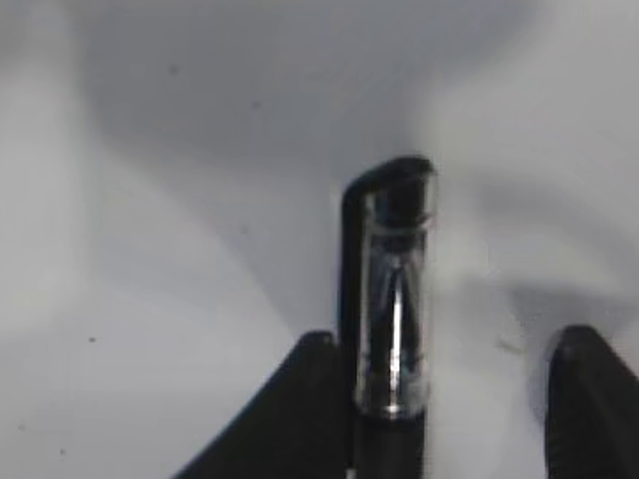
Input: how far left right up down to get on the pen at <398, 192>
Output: Left by 0.5 cm, up by 2.5 cm
